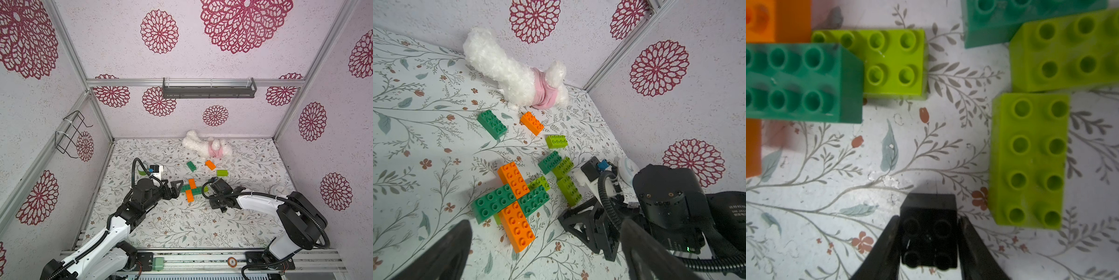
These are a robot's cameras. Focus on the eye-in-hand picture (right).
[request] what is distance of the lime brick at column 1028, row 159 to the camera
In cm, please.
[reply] 7.8cm.
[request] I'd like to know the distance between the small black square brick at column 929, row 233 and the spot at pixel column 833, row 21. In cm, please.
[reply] Just about 13.9cm.
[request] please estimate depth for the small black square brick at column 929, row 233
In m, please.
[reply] 0.084m from the camera.
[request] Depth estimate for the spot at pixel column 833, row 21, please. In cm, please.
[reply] Roughly 10.4cm from the viewpoint.
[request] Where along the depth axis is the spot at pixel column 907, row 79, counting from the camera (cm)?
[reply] Roughly 8.4cm from the viewpoint.
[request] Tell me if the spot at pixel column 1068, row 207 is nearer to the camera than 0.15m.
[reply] yes
